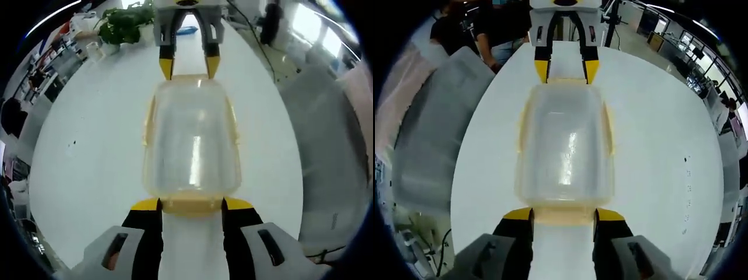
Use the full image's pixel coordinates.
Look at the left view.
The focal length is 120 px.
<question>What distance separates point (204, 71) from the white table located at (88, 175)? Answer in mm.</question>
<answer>approx 406 mm</answer>
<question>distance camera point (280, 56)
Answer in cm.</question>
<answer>Estimated at 191.9 cm.</answer>
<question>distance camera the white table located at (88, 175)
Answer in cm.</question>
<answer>That's 20.2 cm.</answer>
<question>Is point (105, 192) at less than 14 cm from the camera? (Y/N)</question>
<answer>N</answer>
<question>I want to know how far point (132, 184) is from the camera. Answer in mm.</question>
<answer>Point (132, 184) sits about 194 mm away.</answer>
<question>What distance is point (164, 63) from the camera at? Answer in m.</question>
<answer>I'd estimate 0.163 m.</answer>
